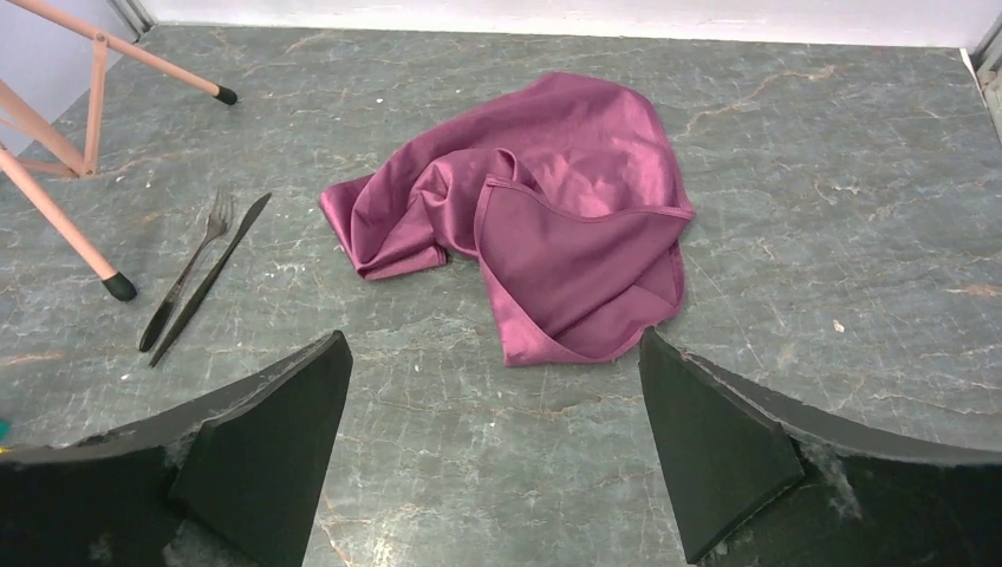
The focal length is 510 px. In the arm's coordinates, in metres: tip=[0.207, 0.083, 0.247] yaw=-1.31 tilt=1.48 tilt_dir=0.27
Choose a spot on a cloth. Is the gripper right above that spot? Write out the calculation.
Cloth: pixel (533, 186)
Spot straight below the gripper: (544, 504)
Gap right in the picture ≈ 0.007 m (measured in the arm's xy plane; from this camera angle, the point appears left of the landing spot)
Gap up in the picture ≈ 0.254 m
Picture right, in the arm's axes = (cos(yaw), sin(yaw)) = (cos(-1.31), sin(-1.31)) = (0.258, -0.966)
Picture up, in the arm's axes = (-sin(yaw), cos(yaw)) = (0.966, 0.258)
Move = gap right * picture right + gap up * picture up = 0.007 * (0.258, -0.966) + 0.254 * (0.966, 0.258) = (0.247, 0.059) m
Goal = tip + move = (0.207, 0.083) + (0.247, 0.059) = (0.454, 0.142) m
Length of the move = sqrt(0.247^2 + 0.059^2) = 0.254 m
Lined up (within 0.02 m)? 0.254 >= 0.02, so no
